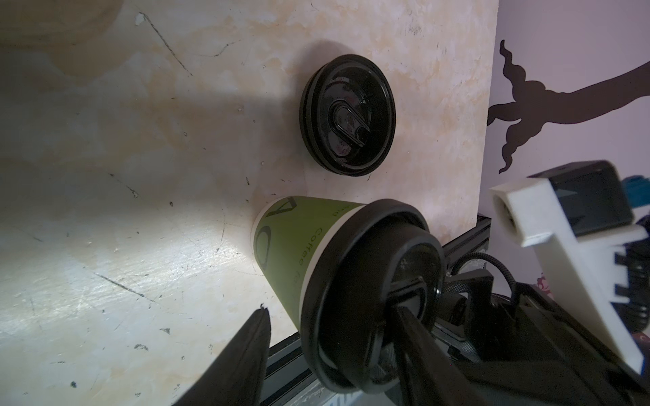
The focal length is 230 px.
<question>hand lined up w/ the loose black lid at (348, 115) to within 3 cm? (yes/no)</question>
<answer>no</answer>
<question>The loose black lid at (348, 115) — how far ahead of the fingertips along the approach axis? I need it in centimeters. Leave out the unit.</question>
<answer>15.0</answer>
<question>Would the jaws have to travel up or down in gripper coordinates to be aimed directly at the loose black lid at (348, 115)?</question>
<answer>up</answer>
